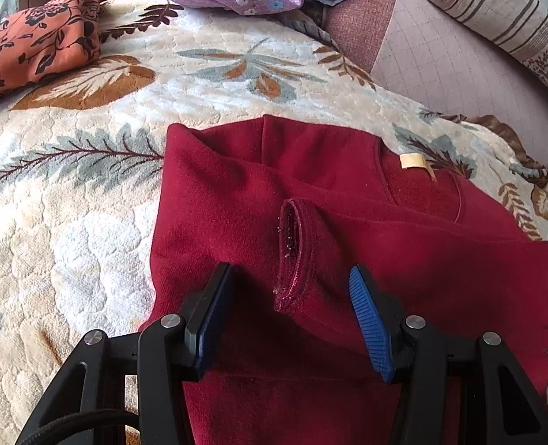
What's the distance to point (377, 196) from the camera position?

0.207 m.

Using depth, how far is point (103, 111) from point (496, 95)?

0.612 m.

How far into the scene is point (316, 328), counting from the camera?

0.123 m.

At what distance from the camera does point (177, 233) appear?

0.131 m.

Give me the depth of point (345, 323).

0.123 m.

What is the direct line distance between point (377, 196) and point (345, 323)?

0.120 m.

